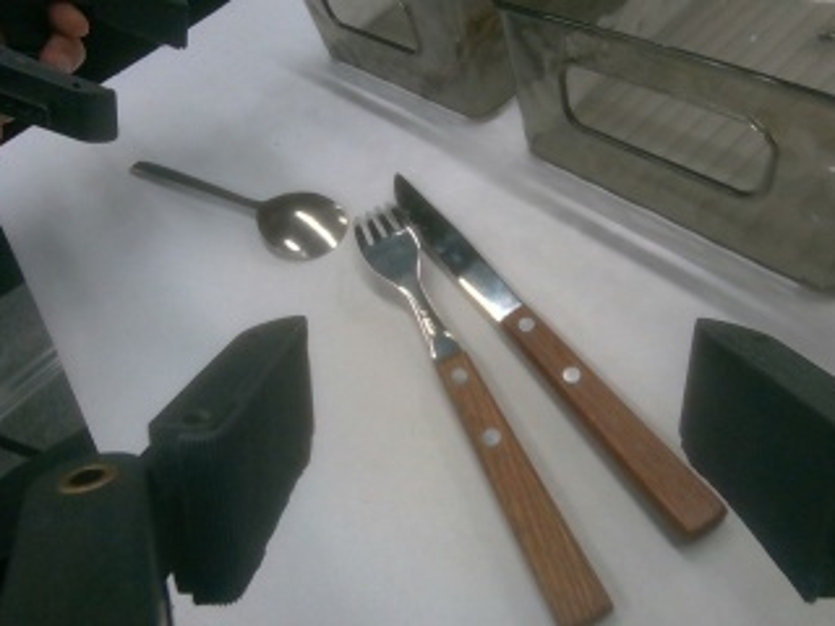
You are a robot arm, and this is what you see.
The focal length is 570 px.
Q1. Measure longest side of the riveted wooden handle at column 674, row 489. A rough figure will do.
A1. approximately 0.10 m

Q2. which one is more distant the spoon or the fork
A2. the spoon

